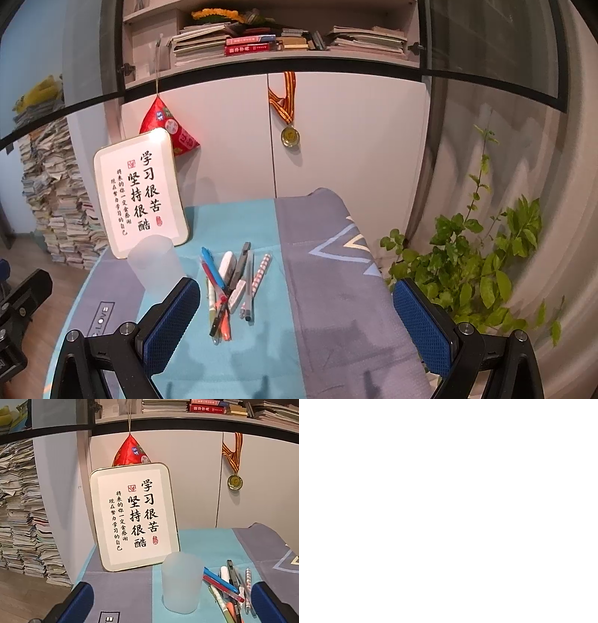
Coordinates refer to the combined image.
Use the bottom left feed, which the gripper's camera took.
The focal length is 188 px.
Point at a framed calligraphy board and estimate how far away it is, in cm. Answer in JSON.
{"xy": [135, 517], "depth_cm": 42.8}
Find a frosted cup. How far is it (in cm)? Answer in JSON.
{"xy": [181, 583], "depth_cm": 28.4}
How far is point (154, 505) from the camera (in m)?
0.440
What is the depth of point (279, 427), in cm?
61.0
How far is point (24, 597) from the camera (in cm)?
87.4
